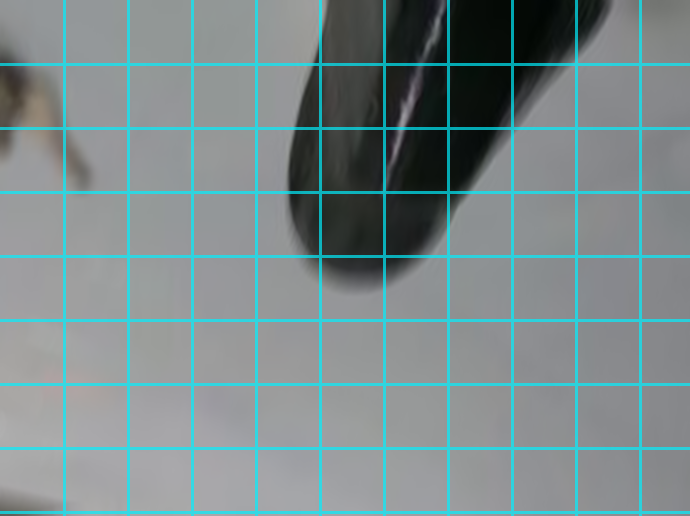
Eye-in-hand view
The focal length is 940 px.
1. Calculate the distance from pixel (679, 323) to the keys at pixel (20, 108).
roughly 0.244 m
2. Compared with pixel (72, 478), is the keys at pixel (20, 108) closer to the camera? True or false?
true
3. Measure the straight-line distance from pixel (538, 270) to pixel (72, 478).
roughly 0.573 m
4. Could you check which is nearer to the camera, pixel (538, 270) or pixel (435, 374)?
pixel (538, 270)
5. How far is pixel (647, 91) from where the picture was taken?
roughly 0.256 m
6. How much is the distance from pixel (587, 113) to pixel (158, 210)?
roughly 0.162 m
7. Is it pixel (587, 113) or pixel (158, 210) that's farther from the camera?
pixel (158, 210)
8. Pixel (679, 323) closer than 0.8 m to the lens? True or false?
true
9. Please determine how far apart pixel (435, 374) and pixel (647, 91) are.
roughly 0.209 m
